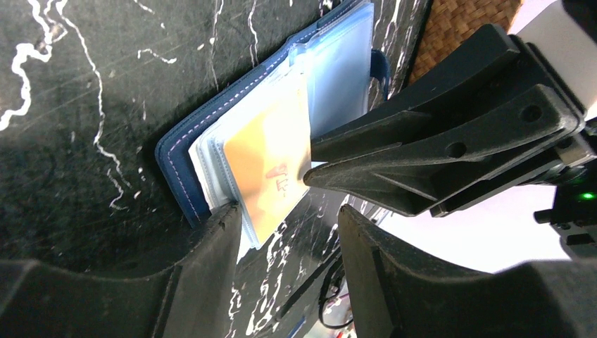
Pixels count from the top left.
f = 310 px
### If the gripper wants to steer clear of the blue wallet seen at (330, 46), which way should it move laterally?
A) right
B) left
B) left

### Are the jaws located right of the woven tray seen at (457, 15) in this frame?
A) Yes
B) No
B) No

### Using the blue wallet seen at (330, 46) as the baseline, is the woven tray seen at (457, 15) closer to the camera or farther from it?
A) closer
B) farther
B) farther

